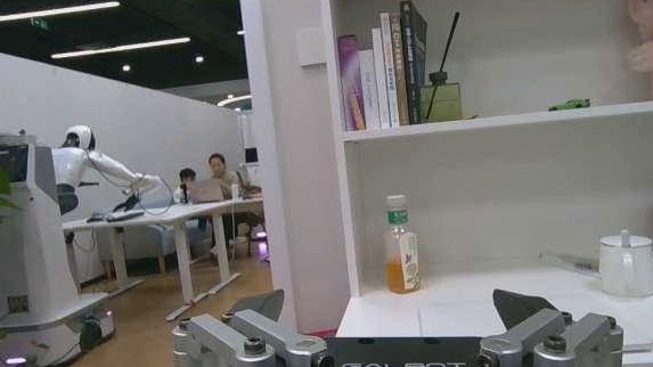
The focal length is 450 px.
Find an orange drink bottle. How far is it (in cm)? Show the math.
Pixel: (401, 245)
Edge pixels: (397, 195), (404, 294)
Span in pixels = sqrt((404 - 397)^2 + (294 - 195)^2) = 99 px
Actual span ≈ 20.6 cm
Depth = focal length * actual span / span in pixels = 450 * 20.6 / 99 = 93.6 cm
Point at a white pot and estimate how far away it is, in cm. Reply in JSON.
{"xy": [626, 264], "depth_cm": 78.5}
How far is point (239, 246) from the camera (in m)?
5.68
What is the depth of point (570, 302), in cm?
76.5
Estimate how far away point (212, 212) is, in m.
3.83
